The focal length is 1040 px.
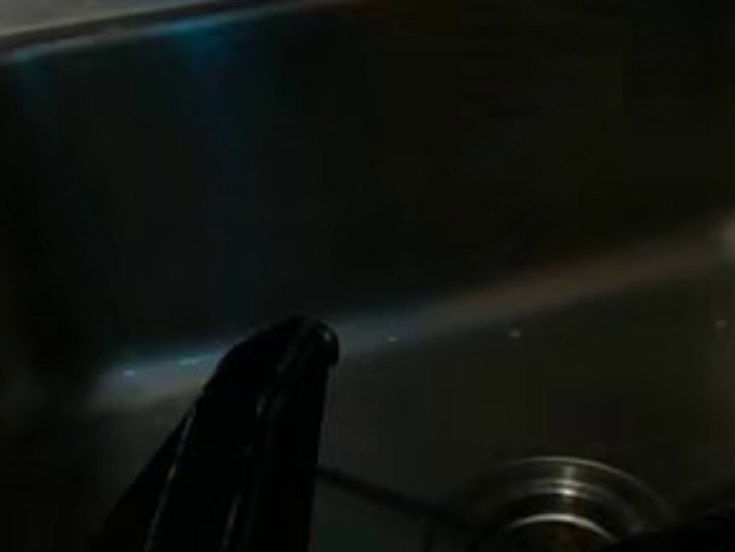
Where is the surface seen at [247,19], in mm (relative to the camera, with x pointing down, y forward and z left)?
(-110, 447, 51)

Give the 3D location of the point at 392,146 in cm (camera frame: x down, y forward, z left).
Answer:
(-6.0, 48.1, -1.2)

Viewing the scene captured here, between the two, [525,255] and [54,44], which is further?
[525,255]

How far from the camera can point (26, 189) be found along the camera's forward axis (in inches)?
17.54

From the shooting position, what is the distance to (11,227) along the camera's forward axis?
0.445 metres

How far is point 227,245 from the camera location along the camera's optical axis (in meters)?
0.484

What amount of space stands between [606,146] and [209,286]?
202 mm

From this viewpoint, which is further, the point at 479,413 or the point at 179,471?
the point at 479,413

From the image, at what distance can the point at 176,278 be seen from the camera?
0.486m

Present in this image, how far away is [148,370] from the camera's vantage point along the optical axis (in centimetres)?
49.7

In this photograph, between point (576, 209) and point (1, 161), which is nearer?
point (1, 161)

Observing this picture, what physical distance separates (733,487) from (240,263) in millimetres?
241

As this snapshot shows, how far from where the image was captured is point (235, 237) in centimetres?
48.4

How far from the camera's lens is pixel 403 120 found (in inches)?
18.81

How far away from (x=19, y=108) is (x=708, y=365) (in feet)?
1.071

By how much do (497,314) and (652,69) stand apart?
0.142 metres

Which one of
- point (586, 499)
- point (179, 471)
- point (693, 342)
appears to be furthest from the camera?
point (693, 342)

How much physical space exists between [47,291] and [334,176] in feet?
0.442

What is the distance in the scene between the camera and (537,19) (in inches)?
18.50

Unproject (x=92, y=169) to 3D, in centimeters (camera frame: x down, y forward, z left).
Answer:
(-4.6, 45.5, 11.7)

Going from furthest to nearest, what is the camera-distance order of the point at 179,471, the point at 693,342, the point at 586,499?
the point at 693,342 > the point at 586,499 > the point at 179,471

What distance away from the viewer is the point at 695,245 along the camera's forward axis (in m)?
0.533

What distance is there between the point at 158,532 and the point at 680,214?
0.489 m
